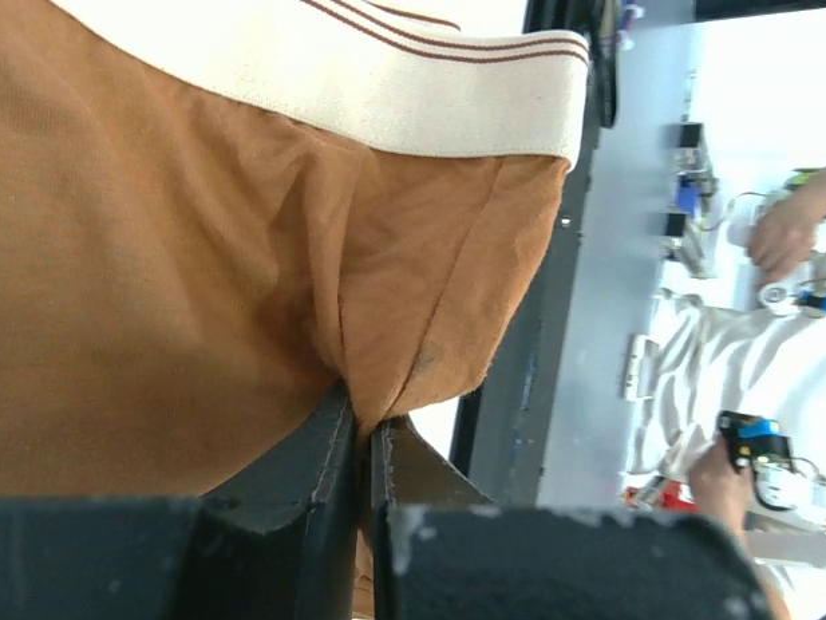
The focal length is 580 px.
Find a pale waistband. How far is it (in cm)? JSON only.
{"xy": [427, 93], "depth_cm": 14.9}
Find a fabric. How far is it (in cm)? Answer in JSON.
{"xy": [188, 208], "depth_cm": 13.2}
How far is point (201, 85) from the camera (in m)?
0.131
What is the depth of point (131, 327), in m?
0.124
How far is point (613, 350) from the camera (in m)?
0.615
